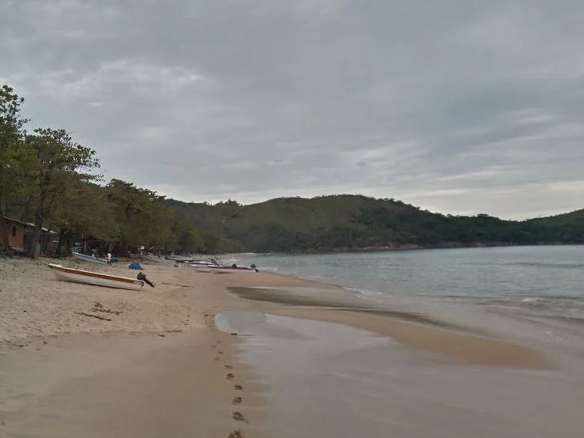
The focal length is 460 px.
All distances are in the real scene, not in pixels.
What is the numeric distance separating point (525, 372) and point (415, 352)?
2.49 metres

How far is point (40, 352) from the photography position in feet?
25.7

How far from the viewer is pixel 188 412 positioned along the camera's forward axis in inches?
232

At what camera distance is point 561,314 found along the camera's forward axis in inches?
696

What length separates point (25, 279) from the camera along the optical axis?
17.3m

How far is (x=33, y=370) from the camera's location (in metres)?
6.86

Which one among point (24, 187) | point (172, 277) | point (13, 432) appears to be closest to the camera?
point (13, 432)

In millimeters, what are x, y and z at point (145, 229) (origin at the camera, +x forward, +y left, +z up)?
(59694, 18335, -1387)

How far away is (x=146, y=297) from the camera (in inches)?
710

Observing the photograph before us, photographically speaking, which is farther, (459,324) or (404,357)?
(459,324)

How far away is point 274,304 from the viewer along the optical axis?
21304mm

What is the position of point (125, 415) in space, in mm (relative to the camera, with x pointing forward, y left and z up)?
(5650, 1963, -2338)

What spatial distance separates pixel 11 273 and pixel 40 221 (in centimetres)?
1421

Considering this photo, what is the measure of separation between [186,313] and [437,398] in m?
9.99

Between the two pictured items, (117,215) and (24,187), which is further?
(117,215)

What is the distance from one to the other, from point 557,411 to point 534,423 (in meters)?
0.84

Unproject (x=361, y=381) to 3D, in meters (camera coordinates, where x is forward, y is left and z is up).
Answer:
(7.91, -1.21, -2.81)

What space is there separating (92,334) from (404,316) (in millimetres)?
11058

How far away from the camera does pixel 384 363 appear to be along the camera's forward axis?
375 inches

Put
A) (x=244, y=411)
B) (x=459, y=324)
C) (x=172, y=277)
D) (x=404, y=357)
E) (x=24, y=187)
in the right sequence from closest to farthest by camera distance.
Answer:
(x=244, y=411)
(x=404, y=357)
(x=459, y=324)
(x=24, y=187)
(x=172, y=277)

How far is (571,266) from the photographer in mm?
52905

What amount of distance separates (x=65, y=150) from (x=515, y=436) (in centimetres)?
3205

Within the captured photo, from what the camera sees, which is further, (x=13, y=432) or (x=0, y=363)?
(x=0, y=363)
